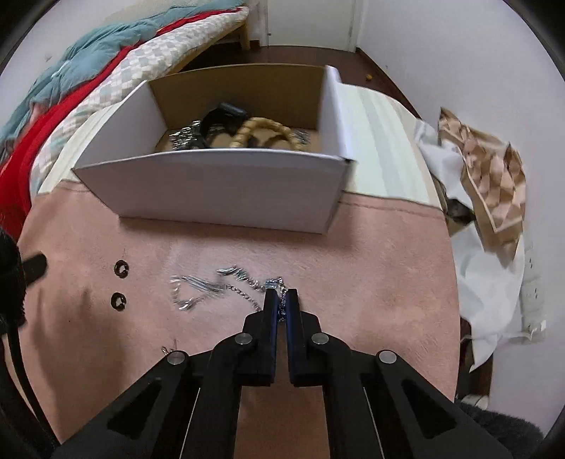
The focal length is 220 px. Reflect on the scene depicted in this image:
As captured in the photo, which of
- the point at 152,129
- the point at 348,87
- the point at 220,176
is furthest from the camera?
the point at 348,87

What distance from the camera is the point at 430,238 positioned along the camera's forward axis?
14.7cm

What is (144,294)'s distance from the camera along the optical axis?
129 mm

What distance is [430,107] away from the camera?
0.728 metres

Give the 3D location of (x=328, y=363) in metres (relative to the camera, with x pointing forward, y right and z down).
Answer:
(0.066, 0.017, 0.043)

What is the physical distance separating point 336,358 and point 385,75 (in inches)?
68.92

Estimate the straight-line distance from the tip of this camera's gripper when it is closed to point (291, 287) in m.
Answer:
0.010

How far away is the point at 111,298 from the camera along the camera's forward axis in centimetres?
12.6

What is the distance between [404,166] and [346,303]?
14.6cm

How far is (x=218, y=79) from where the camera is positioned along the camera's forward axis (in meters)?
0.149

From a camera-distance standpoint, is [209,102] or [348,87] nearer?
[209,102]

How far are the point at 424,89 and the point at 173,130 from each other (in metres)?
1.205

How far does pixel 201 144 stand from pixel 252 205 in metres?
0.089

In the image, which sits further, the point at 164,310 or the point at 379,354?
the point at 164,310

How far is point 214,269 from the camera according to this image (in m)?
0.138

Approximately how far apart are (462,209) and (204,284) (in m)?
0.665

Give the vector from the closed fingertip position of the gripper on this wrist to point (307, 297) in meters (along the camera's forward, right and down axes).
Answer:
(0.001, 0.015, -0.001)

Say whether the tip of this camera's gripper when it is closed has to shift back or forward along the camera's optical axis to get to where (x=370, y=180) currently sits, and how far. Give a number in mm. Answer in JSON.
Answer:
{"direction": "forward", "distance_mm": 40}

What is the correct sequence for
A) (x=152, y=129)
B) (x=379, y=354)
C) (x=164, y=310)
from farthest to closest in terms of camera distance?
(x=152, y=129), (x=164, y=310), (x=379, y=354)

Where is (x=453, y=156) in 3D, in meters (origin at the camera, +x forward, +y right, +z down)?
(0.480, 0.533, -0.257)

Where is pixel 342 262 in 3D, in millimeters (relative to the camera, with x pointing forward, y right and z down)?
(140, 41, 15)

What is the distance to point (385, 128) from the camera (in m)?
0.205

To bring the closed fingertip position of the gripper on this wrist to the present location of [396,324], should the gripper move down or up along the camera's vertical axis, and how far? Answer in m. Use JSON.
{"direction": "down", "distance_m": 0.019}

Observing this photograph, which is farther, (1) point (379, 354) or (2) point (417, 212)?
(2) point (417, 212)

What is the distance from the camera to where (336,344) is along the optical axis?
0.246 feet

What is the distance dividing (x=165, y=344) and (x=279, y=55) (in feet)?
6.654

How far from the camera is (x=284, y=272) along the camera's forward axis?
13.7cm
